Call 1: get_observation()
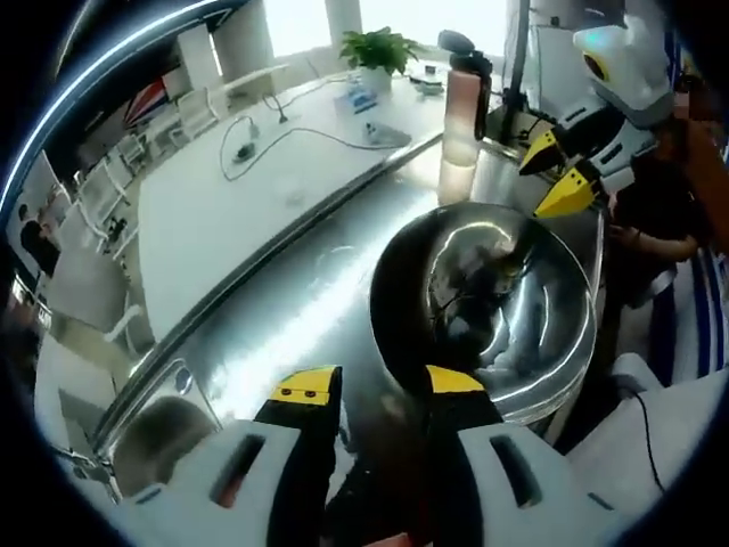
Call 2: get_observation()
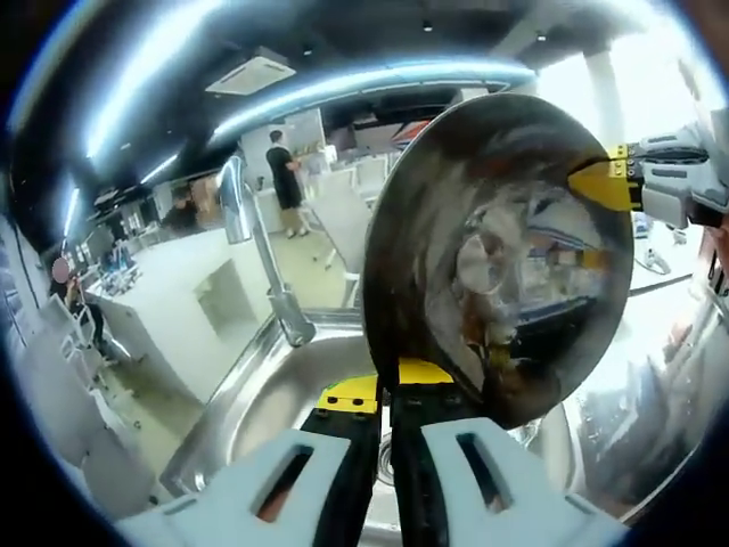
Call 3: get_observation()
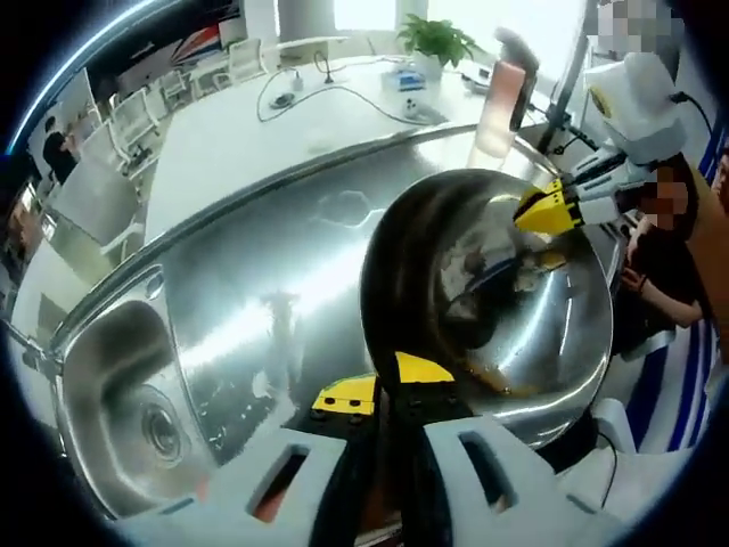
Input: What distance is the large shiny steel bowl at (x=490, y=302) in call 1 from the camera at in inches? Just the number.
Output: 8.1
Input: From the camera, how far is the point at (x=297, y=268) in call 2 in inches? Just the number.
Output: 102.2
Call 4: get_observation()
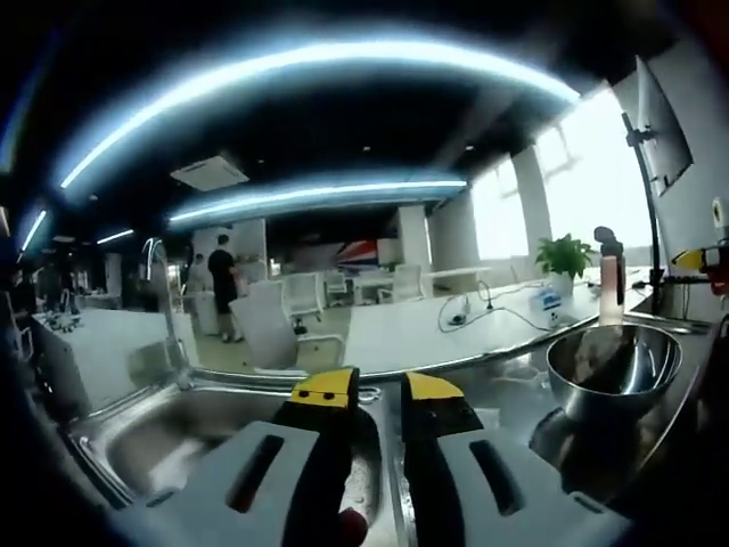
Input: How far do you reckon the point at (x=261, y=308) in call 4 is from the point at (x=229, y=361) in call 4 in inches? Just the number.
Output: 69.5
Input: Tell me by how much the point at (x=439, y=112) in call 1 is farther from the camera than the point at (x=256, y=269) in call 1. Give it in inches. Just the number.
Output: 15.6
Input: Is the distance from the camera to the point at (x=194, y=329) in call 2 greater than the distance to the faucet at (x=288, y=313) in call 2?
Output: Yes
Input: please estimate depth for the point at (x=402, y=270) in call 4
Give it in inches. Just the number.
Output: 123.3
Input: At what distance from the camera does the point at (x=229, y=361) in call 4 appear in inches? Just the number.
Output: 90.5
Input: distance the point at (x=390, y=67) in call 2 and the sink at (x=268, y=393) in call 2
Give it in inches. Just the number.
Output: 170.5
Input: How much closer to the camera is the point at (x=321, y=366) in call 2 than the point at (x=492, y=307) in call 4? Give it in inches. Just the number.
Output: 25.1
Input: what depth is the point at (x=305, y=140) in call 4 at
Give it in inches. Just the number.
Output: 112.8
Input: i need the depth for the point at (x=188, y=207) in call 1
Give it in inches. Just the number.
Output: 19.7
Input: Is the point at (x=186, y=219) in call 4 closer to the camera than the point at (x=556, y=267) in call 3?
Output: No
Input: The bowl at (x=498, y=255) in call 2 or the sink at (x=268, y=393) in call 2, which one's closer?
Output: bowl
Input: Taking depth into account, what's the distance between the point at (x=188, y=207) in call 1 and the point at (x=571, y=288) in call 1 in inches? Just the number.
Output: 30.4
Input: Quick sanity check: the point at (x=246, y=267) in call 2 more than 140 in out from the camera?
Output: No
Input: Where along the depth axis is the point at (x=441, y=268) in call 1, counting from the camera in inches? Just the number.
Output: 7.7
